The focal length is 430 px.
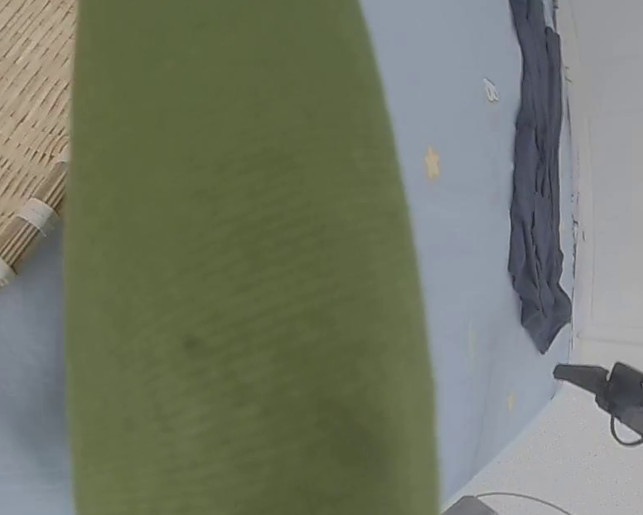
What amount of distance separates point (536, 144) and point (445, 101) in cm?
34.7

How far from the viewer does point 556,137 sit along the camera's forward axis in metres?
0.826

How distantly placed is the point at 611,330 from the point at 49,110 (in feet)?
3.822

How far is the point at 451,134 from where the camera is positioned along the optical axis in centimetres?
49.3

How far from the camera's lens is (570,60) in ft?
3.251

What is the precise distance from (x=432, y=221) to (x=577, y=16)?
0.948 meters

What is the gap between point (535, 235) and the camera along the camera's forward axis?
2.323 feet

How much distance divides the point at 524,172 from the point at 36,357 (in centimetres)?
69.6

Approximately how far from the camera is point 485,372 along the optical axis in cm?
59.4

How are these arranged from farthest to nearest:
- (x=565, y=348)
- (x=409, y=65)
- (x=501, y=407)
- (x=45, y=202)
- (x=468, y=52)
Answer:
1. (x=565, y=348)
2. (x=501, y=407)
3. (x=468, y=52)
4. (x=409, y=65)
5. (x=45, y=202)

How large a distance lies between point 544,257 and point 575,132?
45.7 cm

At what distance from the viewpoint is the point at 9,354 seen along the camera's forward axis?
0.169 metres

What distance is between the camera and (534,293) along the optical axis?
26.43 inches

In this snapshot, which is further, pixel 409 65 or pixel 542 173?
pixel 542 173

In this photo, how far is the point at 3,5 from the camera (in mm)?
148

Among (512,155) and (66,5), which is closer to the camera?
(66,5)

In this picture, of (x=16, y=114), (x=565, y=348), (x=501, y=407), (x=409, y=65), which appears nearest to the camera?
(x=16, y=114)

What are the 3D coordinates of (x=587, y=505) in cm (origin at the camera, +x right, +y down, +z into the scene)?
(67.5, 59.6, 91.3)

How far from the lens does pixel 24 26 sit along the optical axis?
0.516 ft

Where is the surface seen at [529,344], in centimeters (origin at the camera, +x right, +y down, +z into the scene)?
(36.9, 15.2, 73.7)

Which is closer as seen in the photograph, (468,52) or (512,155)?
(468,52)

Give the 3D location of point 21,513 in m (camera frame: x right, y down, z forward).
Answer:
(-0.151, 0.139, 0.171)

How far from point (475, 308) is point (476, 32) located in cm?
38.2
